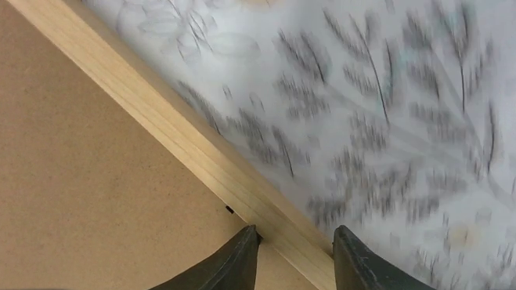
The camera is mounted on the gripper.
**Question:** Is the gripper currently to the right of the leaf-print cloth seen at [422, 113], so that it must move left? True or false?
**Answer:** false

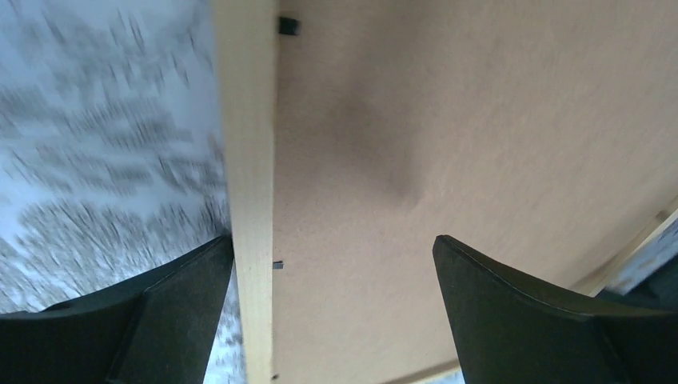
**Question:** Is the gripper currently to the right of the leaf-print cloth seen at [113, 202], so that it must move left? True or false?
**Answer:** true

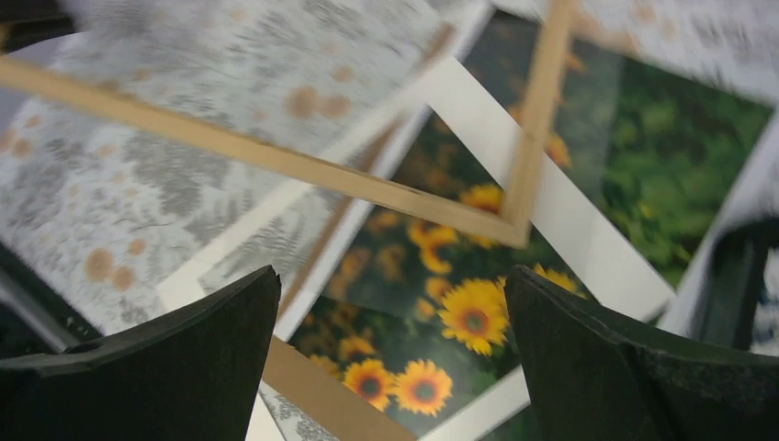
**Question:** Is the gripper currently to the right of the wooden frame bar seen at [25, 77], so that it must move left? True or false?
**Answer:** true

